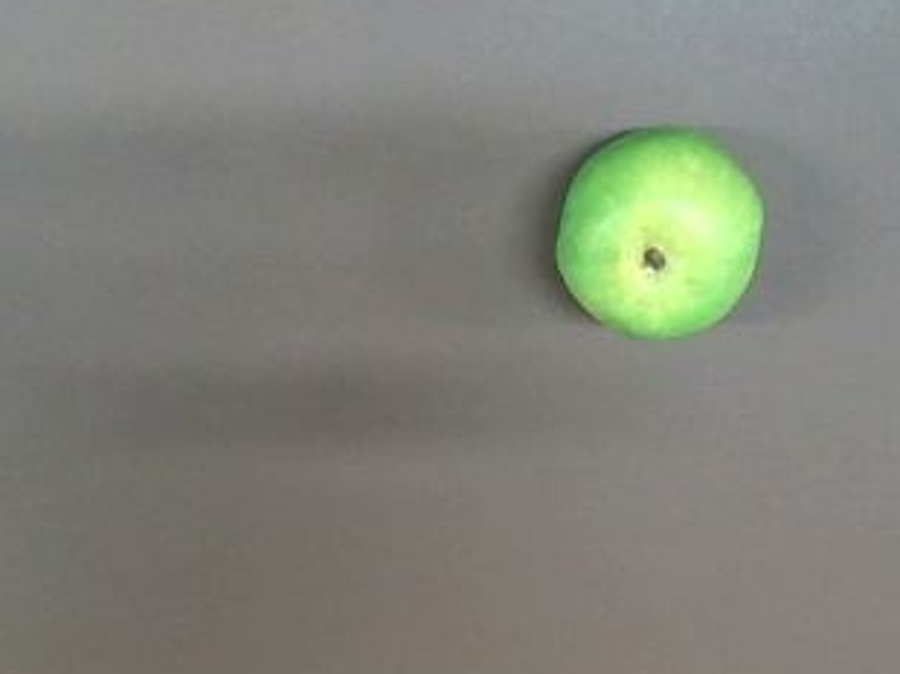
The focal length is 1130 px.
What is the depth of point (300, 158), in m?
0.46
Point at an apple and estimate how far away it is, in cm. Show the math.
Pixel: (666, 216)
Endpoints: (660, 129), (660, 338)
Span in pixels = 338 - 129 = 209 px
Physical span ≈ 7.7 cm
Depth = focal length · physical span / span in pixels = 1130 · 7.7 / 209 = 41.6 cm
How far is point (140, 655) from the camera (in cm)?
55.4
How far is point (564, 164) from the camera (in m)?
0.46
